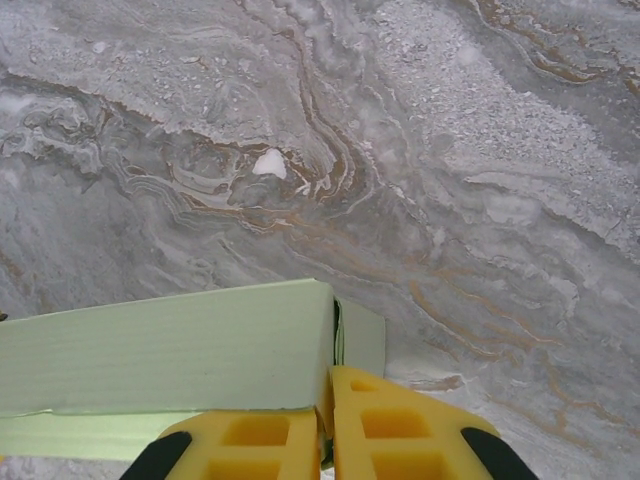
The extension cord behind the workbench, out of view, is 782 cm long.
How far does the camera sit from the spot at (102, 196)?

Around 0.257 m

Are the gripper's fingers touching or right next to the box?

Yes, the fingers are right at the end of the box.

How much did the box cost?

Can't tell from the photo

How far apart, point to point, are the table at (480, 150) and the paper box at (170, 345)?

Around 0.178 m

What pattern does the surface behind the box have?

Swirling, marble-like veins

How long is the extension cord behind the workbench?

The extension cord is 782 cm long.

